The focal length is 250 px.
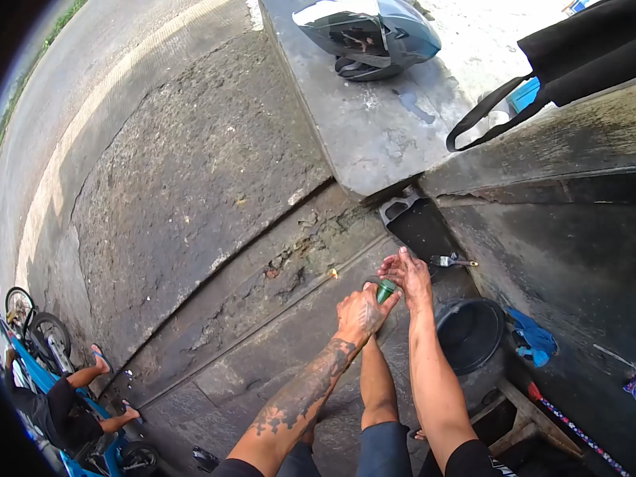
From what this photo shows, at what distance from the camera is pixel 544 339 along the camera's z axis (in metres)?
0.397

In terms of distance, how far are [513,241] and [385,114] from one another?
0.499 meters

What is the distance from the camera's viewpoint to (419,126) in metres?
0.633

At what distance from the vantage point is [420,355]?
349 mm

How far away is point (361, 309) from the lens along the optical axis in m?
0.411

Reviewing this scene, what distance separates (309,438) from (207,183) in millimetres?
1022

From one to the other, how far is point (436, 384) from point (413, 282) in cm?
18.7

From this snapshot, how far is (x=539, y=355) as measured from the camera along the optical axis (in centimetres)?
38.9

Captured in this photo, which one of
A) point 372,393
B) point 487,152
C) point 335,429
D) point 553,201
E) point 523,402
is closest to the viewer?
point 553,201

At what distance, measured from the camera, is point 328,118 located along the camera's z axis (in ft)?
2.145

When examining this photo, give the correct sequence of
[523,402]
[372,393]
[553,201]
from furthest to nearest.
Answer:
1. [523,402]
2. [372,393]
3. [553,201]

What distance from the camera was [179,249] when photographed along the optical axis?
0.952 metres

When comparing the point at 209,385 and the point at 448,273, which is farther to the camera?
the point at 209,385

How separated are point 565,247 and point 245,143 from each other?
3.400 ft

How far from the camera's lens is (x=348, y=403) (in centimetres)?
88.9

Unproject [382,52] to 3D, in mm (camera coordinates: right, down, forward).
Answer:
(175, -575, 576)

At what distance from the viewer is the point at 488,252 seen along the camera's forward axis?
567mm

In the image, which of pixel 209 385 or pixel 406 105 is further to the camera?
pixel 209 385

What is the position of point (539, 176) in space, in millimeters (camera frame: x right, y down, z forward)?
(324, -95, 244)

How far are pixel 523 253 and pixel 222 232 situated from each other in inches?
39.07

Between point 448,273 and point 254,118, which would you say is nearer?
point 448,273

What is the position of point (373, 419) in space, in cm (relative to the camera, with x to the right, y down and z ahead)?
(10.7, 39.8, 42.0)

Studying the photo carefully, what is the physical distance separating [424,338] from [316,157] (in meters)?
0.712
